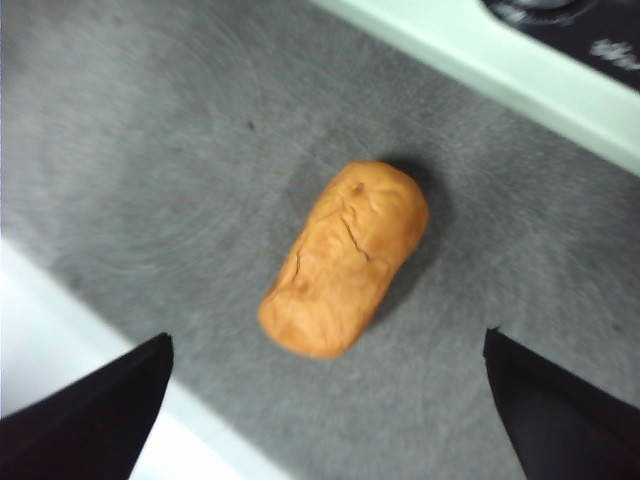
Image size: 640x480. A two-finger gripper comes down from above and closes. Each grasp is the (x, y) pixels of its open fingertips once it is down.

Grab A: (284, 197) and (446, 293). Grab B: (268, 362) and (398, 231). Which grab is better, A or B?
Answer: A

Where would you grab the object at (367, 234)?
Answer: [[294, 227], [417, 296]]

